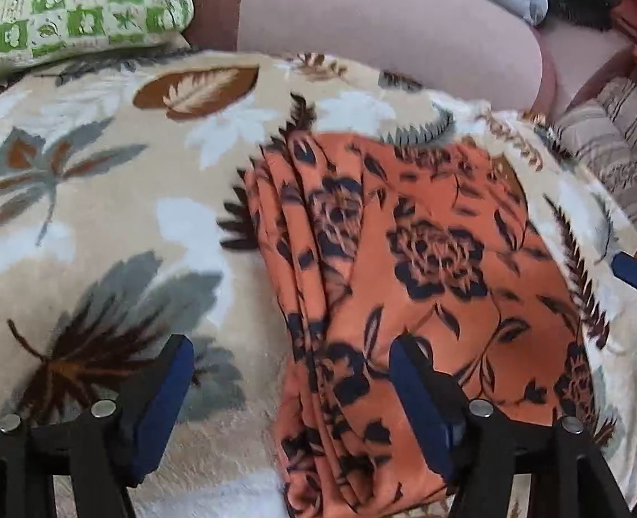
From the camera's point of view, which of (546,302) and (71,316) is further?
(546,302)

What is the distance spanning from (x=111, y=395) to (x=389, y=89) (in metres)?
0.500

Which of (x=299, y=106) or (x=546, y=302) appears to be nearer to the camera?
(x=546, y=302)

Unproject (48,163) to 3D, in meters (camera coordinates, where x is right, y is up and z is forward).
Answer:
(-0.232, 0.082, 0.221)

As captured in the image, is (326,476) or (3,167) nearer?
(326,476)

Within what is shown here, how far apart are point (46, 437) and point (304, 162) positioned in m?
0.210

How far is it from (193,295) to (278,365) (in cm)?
6.8

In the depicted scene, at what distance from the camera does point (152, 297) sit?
0.633ft

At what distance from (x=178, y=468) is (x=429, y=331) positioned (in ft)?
0.495

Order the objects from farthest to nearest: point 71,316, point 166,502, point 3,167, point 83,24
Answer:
point 83,24 > point 3,167 > point 71,316 > point 166,502

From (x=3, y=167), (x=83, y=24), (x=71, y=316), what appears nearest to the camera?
(x=71, y=316)

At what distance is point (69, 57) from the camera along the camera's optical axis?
0.293m

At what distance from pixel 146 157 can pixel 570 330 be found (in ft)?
1.231

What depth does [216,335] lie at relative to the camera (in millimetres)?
192

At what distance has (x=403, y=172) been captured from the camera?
261 mm

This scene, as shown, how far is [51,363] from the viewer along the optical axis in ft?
0.481

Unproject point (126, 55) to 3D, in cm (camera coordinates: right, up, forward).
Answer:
(-23.9, 26.0, 33.0)

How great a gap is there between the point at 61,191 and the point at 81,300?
10.4 cm

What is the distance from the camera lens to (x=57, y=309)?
165 millimetres

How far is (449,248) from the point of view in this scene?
220mm

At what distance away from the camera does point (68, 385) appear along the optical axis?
14.4 cm

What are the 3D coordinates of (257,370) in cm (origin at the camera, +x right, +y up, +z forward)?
(-3.4, -6.4, 18.7)

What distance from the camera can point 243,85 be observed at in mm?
363
